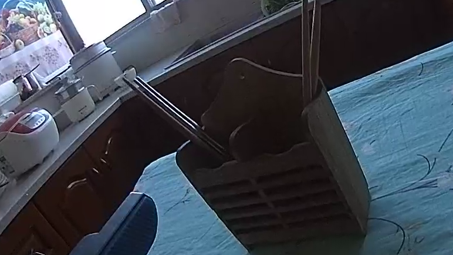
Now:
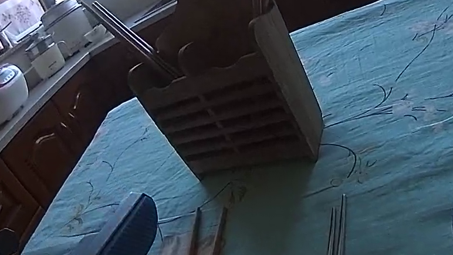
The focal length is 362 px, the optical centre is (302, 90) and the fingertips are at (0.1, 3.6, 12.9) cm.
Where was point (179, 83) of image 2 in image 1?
[230, 166]
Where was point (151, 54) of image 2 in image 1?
[197, 131]
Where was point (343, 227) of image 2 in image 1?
out of view
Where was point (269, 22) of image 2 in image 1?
[319, 108]
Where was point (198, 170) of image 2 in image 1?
[246, 241]
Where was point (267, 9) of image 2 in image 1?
[317, 94]
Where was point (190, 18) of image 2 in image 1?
[237, 98]
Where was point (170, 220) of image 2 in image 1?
out of view
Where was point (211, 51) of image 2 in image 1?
[262, 136]
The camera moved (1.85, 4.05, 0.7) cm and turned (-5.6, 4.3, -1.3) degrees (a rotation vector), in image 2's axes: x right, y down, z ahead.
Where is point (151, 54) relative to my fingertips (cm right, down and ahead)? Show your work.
In image 1: (197, 131)
Lens distortion: too large to triangulate
Estimated depth ≈ 33.1 cm
Right of the camera ≈ -14.7 cm
Down from the camera ≈ -3.5 cm
Offset = (right, down, depth) - fingertips = (-14.7, -3.5, 33.1) - (0.1, 3.6, 12.9) = (-14.8, -7.1, 20.2) cm
Between the fingers? no
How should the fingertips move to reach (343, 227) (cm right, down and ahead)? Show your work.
In image 1: out of view, so can't triangulate
Estimated depth ≈ 23.9 cm
Right of the camera ≈ 2.9 cm
Down from the camera ≈ 9.5 cm
Offset = (right, down, depth) - fingertips = (2.9, 9.5, 23.9) - (0.1, 3.6, 12.9) = (2.8, 5.9, 11.0) cm
Between the fingers? no
